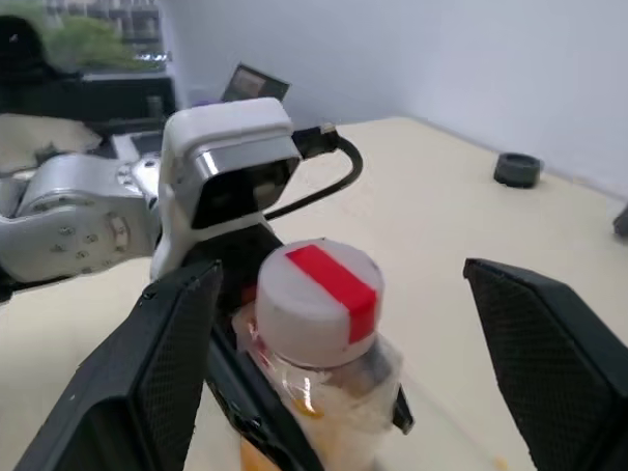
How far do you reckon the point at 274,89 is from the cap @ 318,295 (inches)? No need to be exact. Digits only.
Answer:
42
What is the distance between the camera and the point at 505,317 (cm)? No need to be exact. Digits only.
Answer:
9
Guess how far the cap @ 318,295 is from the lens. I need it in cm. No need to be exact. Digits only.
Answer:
12
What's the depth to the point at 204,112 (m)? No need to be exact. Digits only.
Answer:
0.15
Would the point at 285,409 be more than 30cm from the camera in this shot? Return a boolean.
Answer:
False
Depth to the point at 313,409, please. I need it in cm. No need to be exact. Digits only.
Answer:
13
